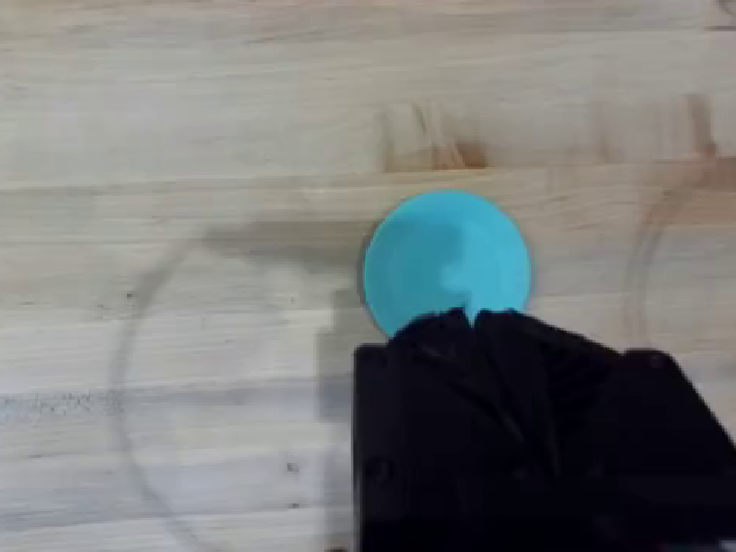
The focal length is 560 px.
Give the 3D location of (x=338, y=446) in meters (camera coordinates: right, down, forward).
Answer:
(-0.021, 0.119, 0.386)

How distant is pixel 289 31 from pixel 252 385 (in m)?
0.24

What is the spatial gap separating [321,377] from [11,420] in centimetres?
21.1

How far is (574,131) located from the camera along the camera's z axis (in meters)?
0.40

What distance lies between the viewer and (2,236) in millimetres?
364

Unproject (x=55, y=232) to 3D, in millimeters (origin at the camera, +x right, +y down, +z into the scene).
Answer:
(-210, -29, 367)

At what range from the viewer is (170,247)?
14.74 inches

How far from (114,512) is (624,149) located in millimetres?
434

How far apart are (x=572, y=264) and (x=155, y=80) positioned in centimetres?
31.4

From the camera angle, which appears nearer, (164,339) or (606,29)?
(164,339)

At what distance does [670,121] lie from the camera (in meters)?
0.40

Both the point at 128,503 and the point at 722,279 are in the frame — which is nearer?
the point at 128,503

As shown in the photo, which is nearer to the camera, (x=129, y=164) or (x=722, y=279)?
(x=129, y=164)

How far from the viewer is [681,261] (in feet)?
1.33

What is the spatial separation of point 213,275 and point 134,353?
0.248 ft

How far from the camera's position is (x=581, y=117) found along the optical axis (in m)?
0.40

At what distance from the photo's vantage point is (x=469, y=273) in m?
0.39

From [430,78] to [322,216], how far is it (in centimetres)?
12.1

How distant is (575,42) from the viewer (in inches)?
15.65

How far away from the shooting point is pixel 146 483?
0.37m

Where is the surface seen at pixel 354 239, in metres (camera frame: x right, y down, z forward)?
(-0.009, -0.025, 0.386)
